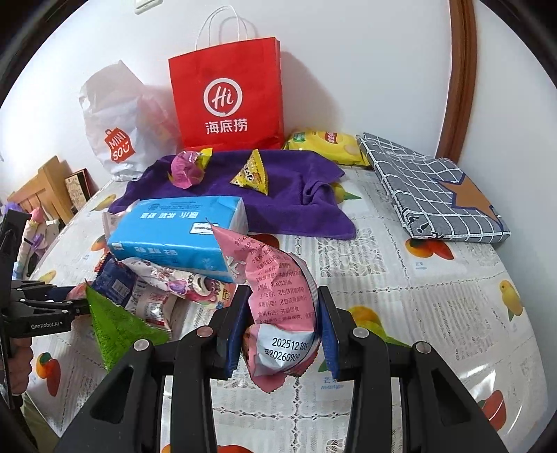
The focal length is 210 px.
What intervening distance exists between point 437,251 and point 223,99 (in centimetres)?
45.3

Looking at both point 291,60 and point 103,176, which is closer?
point 291,60

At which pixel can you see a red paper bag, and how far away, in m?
(226, 101), 0.353 m

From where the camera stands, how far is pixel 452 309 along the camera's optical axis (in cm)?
17.1

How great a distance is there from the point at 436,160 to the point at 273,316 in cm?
55.1

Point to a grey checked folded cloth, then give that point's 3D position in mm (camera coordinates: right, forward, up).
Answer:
[431,191], at (271, 318, 84)

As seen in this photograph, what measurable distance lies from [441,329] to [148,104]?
2.116 feet

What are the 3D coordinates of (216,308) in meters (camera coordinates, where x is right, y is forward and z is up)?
(-0.064, 0.192, -0.068)

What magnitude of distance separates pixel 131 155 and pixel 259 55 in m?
0.363

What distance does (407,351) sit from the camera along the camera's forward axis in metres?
0.065

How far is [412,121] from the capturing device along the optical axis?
431 millimetres

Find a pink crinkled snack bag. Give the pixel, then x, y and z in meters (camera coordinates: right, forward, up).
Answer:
(278, 292), at (-0.002, 0.092, -0.024)

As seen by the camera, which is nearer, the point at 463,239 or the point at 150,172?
the point at 463,239

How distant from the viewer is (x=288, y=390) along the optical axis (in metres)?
0.134

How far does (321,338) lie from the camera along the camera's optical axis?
8.9cm

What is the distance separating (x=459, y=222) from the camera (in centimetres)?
24.2

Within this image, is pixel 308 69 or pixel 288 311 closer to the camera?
pixel 288 311

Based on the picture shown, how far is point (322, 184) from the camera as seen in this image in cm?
28.2

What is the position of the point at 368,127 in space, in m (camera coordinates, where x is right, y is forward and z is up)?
(0.218, 0.467, 0.281)

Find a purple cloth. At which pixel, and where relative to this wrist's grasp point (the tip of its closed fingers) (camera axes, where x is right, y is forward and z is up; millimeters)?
(278, 188), offset (-8, 215, 117)

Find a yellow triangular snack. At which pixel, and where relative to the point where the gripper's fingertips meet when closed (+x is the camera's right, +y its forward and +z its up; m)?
[254,172], offset (-0.045, 0.188, 0.136)

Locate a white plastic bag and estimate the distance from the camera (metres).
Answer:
[118, 129], 0.333 metres

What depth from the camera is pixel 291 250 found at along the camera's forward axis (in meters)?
0.250
